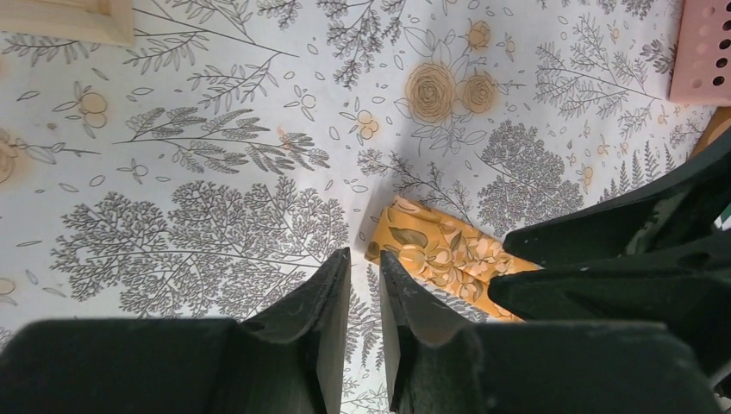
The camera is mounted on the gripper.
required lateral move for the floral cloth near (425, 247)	Right.
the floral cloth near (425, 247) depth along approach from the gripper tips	4.8 centimetres.
